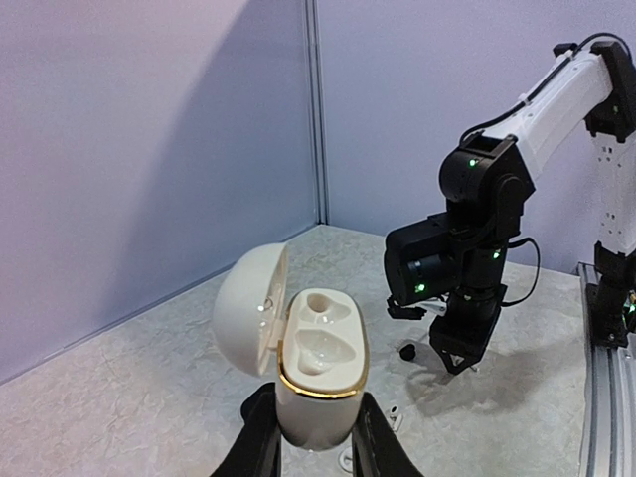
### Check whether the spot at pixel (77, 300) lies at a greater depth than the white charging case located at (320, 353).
Yes

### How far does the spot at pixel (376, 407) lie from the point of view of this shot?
That's 8.3 centimeters.

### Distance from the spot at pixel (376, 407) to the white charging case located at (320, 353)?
About 2.3 centimeters, straight-line.

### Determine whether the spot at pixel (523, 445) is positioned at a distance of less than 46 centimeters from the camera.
Yes

